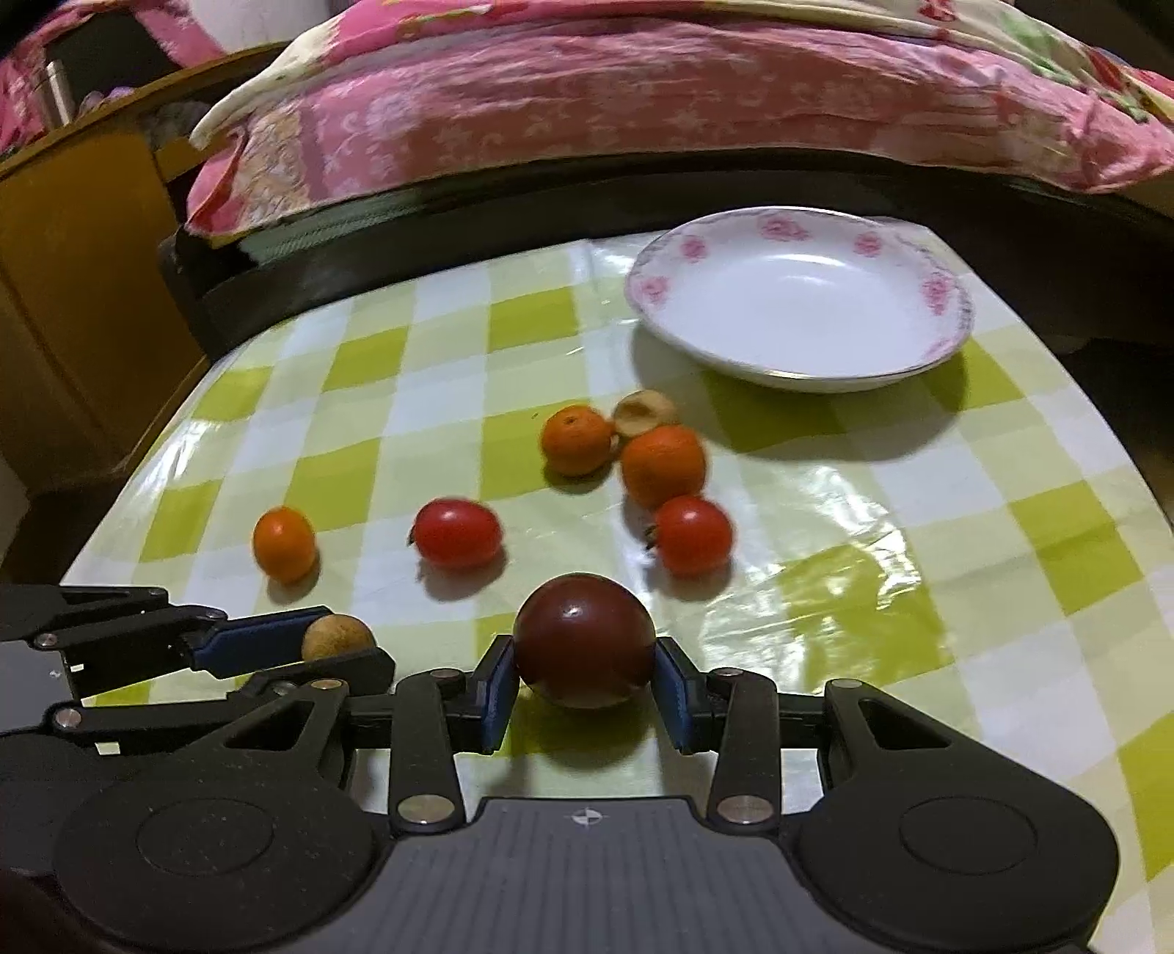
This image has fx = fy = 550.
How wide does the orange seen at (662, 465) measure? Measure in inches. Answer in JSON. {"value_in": 1.3}
